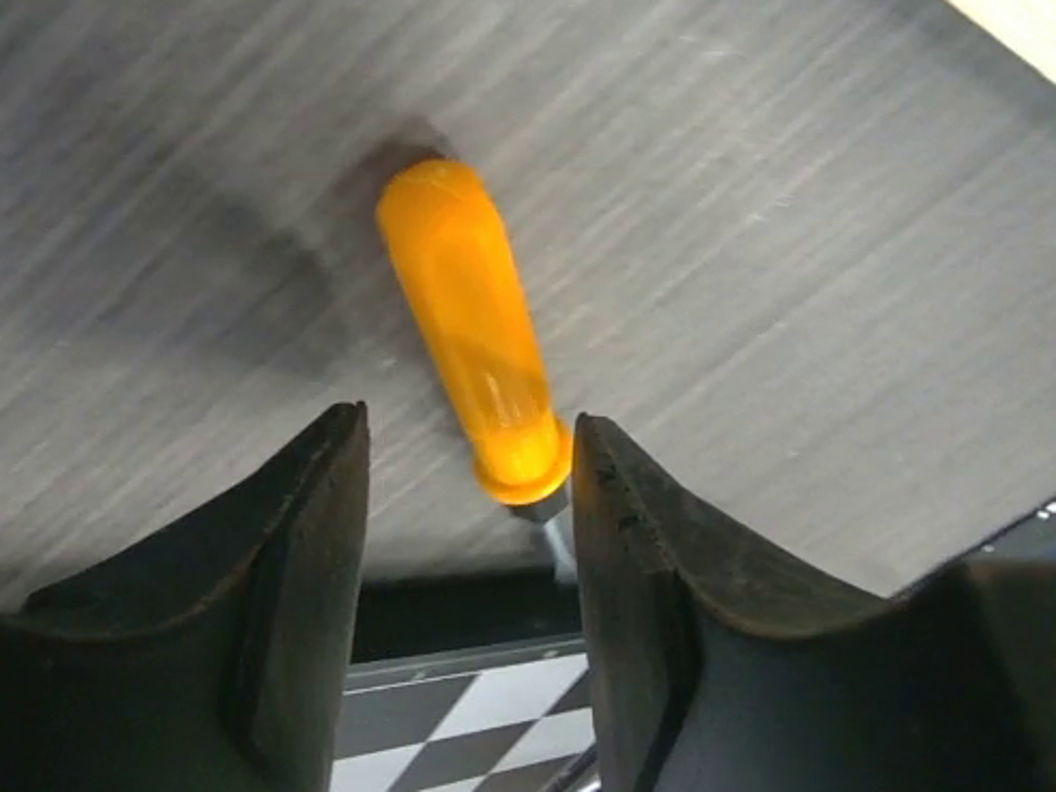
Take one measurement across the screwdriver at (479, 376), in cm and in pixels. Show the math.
Actual size ~ 1.6 cm
Opposite edges: (444, 391), (538, 354)
Size in pixels = sqrt((538 - 444)**2 + (391 - 354)**2) = 101 px
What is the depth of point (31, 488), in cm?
15.0
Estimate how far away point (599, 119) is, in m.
0.135
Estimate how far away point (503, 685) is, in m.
0.229
